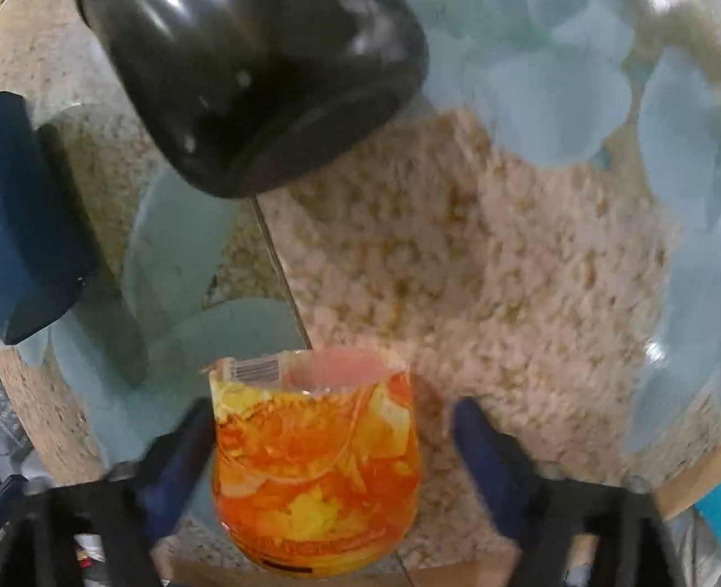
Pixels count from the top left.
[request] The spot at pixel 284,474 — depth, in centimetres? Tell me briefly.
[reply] Around 7.5 cm.
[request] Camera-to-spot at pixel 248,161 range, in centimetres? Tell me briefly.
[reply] It's roughly 6.1 cm from the lens.
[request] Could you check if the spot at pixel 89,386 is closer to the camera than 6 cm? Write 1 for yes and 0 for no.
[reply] 0
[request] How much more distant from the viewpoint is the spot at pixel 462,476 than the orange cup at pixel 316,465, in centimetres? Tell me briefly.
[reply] The spot at pixel 462,476 is farther by 5.2 cm.
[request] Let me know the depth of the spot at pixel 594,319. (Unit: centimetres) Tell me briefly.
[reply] I'd say 10.7 cm.
